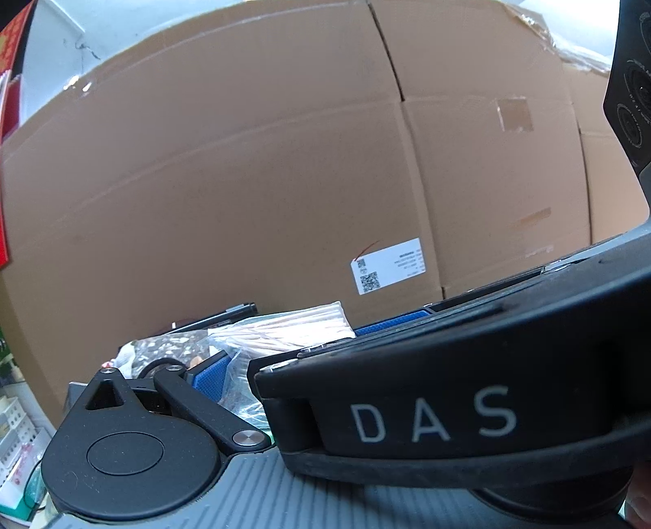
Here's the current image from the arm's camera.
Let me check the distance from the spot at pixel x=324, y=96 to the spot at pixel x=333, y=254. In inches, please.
About 6.4 inches.
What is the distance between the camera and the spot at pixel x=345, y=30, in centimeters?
It's about 24.8 centimeters away.
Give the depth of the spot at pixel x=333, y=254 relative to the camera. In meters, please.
Maybe 0.309 meters.
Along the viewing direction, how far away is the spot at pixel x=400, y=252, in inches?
The spot at pixel x=400, y=252 sits about 12.7 inches away.
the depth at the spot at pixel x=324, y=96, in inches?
Around 10.5 inches.
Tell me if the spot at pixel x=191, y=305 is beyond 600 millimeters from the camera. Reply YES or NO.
NO
